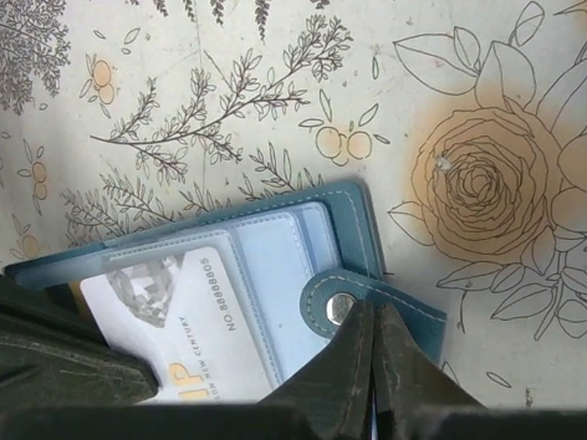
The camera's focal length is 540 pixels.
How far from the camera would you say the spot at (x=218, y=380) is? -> It's 18.0 cm away.
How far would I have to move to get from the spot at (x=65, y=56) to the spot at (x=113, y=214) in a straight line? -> I'd say 6.5 cm.
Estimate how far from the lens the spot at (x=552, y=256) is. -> The camera is 12.6 cm from the spot at (x=552, y=256).
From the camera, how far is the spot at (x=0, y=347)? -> Depth: 18.4 cm.
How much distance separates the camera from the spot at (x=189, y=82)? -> Close to 19.3 cm.
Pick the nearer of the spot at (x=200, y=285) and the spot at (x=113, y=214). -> That would be the spot at (x=200, y=285).
